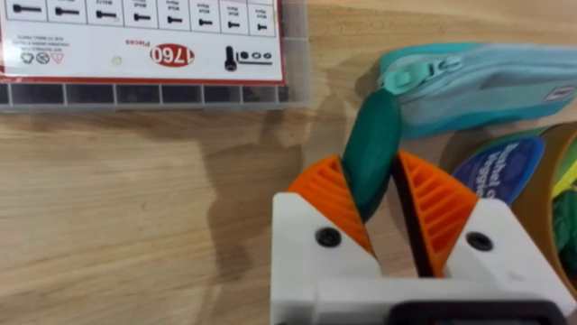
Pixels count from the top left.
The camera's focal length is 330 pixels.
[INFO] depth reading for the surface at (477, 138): 13 inches.
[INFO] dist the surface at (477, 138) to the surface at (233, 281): 10 inches.
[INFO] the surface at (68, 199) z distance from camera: 8 inches.
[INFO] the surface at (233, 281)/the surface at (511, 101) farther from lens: The surface at (511, 101).
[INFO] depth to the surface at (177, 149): 9 inches.
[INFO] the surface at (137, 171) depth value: 8 inches.
